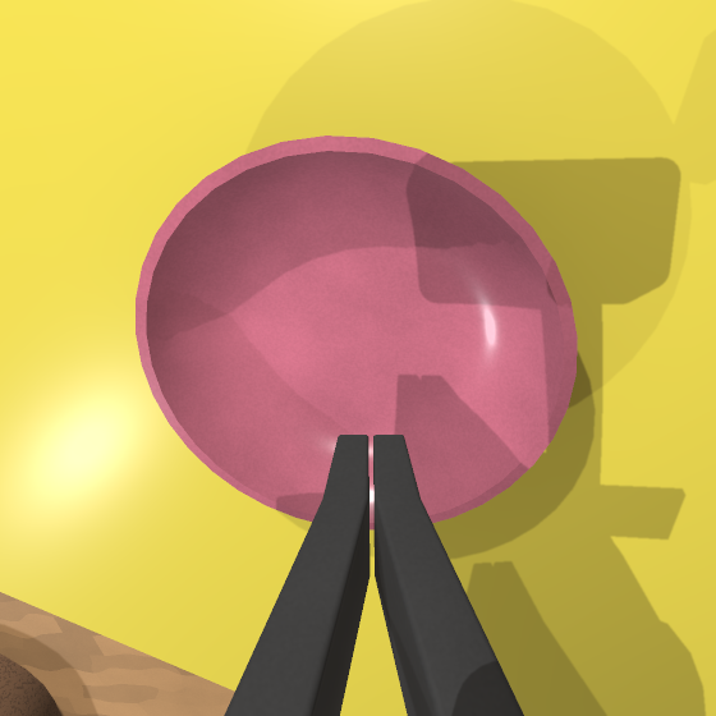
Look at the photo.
In this image, the depth of point (592, 480) is roughly 17.7 cm.
As for point (267, 407) and point (63, 567), the farther away is point (63, 567).
The photo places the bowl at (354, 324) at a depth of 15.8 cm.
The estimated depth of point (701, 211) from the camera is 13.5 cm.
Point (22, 9) has a depth from the camera of 13.5 cm.
For point (295, 205) versus point (60, 271), the deeper object is point (60, 271).
The bowl at (354, 324) lies at a distance from point (22, 9) of about 11.0 cm.
